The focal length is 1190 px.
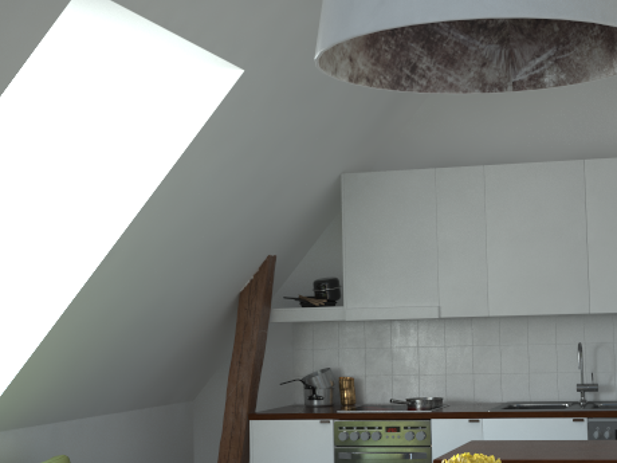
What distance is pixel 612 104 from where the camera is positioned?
7301 millimetres

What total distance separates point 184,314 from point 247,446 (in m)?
1.02

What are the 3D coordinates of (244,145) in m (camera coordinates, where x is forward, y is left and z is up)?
(5.98, 0.31, 0.43)

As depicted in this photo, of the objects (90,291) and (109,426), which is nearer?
(90,291)

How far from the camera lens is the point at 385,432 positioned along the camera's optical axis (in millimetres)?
6872

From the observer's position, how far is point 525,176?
22.9 ft

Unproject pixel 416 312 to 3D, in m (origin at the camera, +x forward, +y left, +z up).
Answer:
(7.13, -0.65, -0.48)

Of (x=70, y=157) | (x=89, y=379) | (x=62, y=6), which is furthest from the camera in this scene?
(x=89, y=379)

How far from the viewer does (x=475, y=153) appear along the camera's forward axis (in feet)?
24.8

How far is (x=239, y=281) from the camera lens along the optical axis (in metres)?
7.24

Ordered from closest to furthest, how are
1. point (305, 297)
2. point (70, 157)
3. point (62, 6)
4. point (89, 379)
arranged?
1. point (62, 6)
2. point (70, 157)
3. point (89, 379)
4. point (305, 297)

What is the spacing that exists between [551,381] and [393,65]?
4968 millimetres

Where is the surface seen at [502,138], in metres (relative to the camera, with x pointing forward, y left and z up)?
(7.52, -1.24, 0.59)

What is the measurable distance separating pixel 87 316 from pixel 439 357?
101 inches

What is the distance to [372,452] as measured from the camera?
6.89 metres

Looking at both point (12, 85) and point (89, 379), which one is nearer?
point (12, 85)

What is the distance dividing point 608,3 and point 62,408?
4.85 meters

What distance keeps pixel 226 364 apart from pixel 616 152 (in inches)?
115

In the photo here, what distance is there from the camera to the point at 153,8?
4.52 meters

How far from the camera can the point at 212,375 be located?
804 centimetres

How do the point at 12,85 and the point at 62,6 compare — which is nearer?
the point at 62,6

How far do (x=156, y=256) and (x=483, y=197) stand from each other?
210cm

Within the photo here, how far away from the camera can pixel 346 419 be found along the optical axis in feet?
22.8
